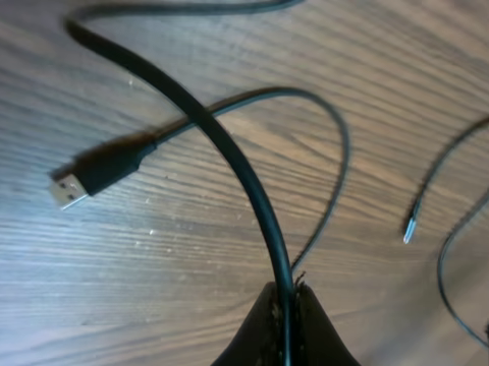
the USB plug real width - 2 centimetres
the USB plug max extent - 5 centimetres
